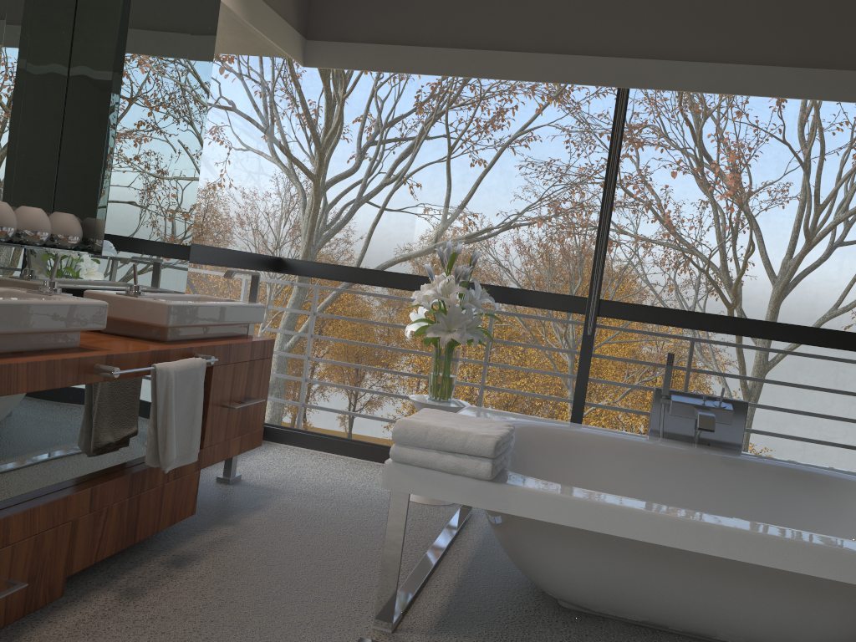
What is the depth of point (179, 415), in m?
2.41
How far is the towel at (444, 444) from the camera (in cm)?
227.1
